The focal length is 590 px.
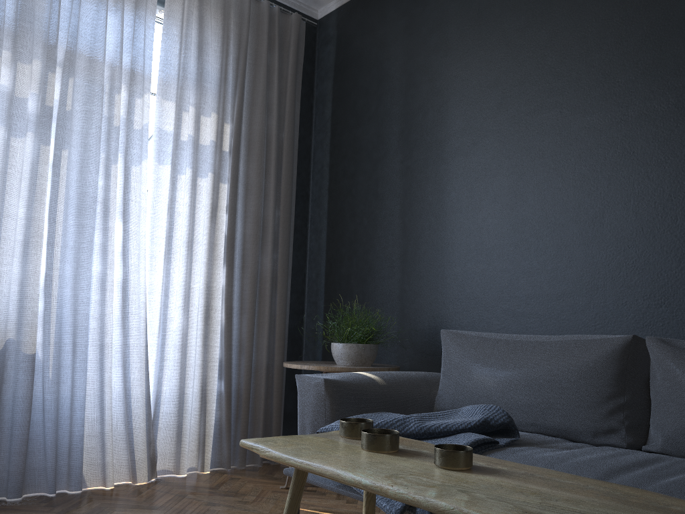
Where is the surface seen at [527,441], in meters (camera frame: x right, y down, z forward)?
(0.63, 0.59, 2.01)

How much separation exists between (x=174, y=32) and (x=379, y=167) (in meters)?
1.36

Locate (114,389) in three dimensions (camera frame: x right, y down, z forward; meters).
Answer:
(-1.11, 0.60, 2.90)

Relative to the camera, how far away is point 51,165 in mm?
2792

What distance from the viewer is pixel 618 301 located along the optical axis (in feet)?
7.77

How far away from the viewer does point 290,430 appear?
3.79 m

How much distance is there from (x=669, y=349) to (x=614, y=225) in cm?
67

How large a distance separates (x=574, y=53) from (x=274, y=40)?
1.83 metres

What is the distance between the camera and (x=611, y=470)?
161cm

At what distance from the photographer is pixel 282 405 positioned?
3.56m

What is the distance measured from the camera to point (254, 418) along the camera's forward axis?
3409mm

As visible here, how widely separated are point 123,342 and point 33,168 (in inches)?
35.6

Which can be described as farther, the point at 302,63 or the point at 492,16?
the point at 302,63

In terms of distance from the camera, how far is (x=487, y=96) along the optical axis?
2.97 metres

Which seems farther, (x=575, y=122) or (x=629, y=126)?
(x=575, y=122)

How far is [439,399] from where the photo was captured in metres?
2.55

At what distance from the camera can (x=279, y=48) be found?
12.0 ft

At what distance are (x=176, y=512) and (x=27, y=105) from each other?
1.93 metres

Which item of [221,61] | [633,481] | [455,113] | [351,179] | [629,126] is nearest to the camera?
[633,481]

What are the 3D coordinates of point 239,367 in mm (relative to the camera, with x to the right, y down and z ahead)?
(-586, 574, 3386)

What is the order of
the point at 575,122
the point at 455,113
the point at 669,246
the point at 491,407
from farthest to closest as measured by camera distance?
the point at 455,113
the point at 575,122
the point at 669,246
the point at 491,407

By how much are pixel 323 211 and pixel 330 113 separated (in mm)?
657

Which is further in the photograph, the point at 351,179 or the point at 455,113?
the point at 351,179
